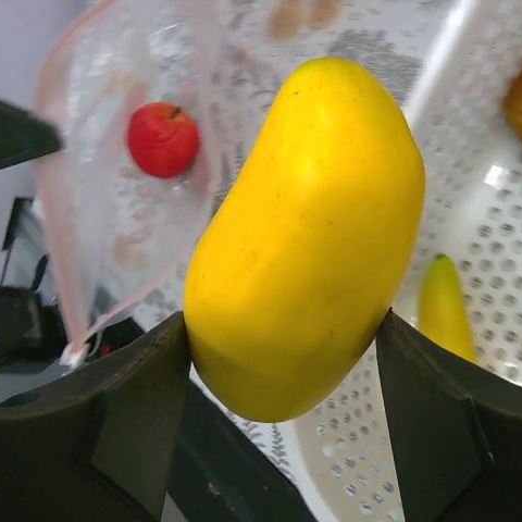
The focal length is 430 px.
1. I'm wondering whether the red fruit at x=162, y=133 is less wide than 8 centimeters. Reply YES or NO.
YES.
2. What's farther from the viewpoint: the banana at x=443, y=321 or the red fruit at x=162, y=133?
The red fruit.
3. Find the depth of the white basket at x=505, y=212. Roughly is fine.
25 centimeters.
